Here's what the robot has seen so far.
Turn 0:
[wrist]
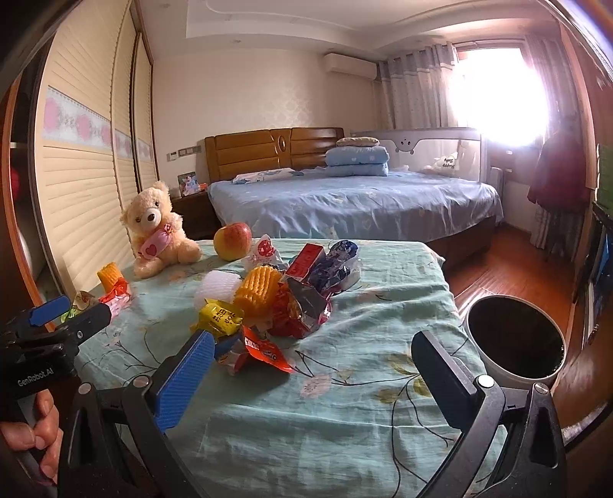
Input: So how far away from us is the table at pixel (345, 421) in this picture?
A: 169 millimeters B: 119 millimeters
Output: A: 169 millimeters
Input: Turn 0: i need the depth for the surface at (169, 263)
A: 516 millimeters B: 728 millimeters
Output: A: 516 millimeters
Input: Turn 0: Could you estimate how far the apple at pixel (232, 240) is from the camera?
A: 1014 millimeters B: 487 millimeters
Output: B: 487 millimeters
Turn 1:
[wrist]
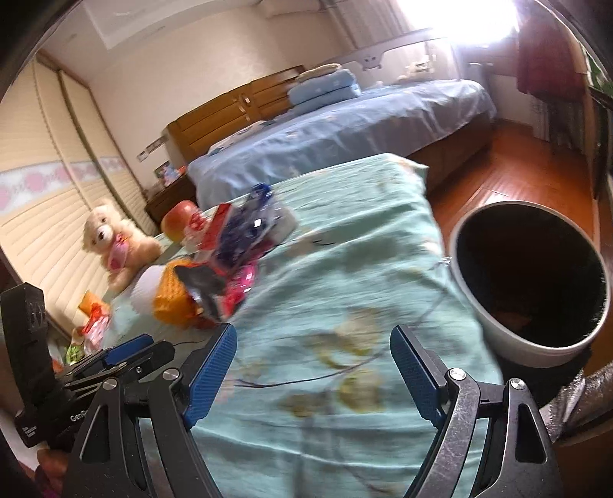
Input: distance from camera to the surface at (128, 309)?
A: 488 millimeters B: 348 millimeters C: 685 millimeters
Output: B: 348 millimeters
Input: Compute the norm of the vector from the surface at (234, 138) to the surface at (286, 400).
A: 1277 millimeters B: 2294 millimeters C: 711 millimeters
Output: B: 2294 millimeters
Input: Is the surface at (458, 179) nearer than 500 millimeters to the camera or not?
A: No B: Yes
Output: A: No
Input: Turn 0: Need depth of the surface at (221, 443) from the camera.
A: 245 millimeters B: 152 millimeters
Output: B: 152 millimeters
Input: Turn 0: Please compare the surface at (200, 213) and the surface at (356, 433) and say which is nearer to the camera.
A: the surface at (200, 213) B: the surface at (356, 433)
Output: B: the surface at (356, 433)
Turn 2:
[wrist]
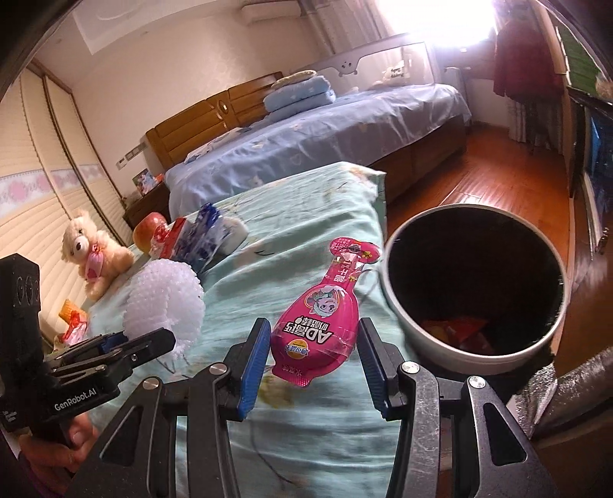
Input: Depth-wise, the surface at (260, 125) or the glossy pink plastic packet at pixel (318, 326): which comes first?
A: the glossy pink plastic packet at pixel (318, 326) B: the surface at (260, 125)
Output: A: the glossy pink plastic packet at pixel (318, 326)
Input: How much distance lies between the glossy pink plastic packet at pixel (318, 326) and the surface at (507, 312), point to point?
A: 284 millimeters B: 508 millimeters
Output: A: 284 millimeters
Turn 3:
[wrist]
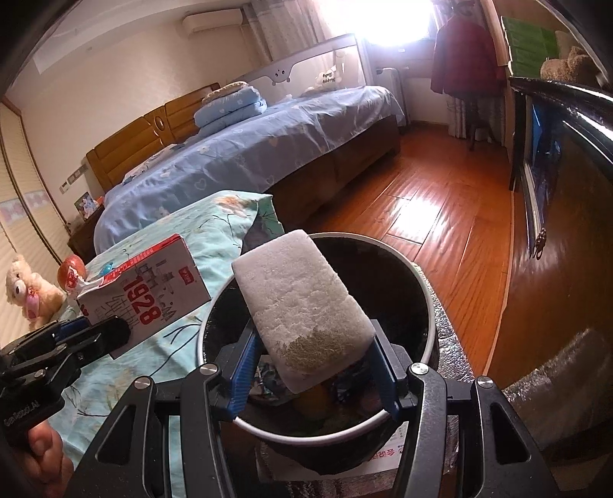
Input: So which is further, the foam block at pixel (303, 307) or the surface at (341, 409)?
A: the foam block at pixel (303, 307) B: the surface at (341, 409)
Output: B: the surface at (341, 409)
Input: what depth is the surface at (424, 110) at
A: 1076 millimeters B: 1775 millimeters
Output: B: 1775 millimeters
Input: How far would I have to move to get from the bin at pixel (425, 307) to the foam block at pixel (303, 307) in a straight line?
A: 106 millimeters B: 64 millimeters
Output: A: 106 millimeters
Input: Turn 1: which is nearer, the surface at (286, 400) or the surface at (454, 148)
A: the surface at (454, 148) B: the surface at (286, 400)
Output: B: the surface at (286, 400)
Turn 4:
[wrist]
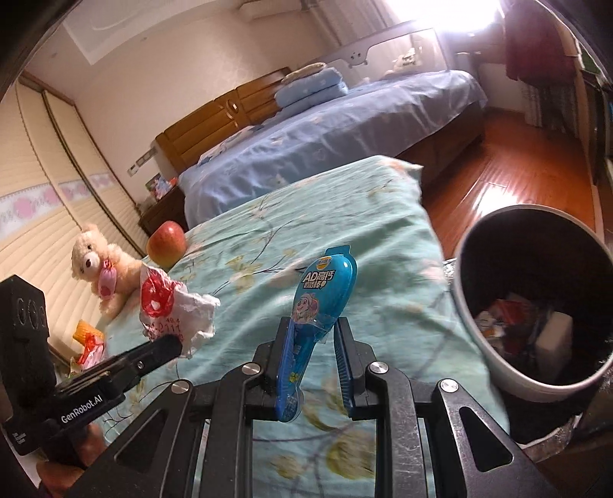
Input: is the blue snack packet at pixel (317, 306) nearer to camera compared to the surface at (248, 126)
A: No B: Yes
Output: B: Yes
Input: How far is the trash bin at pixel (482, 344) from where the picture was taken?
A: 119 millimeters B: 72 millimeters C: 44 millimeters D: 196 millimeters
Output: A: 119 millimeters
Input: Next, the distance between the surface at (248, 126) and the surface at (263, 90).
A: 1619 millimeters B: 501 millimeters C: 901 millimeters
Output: B: 501 millimeters
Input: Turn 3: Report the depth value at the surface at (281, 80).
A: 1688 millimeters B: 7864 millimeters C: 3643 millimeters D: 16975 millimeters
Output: A: 1688 millimeters
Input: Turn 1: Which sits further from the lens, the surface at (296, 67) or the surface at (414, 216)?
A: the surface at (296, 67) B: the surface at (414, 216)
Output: A: the surface at (296, 67)
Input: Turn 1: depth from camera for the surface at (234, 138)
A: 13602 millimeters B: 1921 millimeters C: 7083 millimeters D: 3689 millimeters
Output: B: 1921 millimeters
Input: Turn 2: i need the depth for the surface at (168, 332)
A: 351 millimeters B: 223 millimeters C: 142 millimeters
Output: C: 142 millimeters
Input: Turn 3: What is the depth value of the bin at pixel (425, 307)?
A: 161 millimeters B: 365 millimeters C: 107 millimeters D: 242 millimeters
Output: A: 161 millimeters
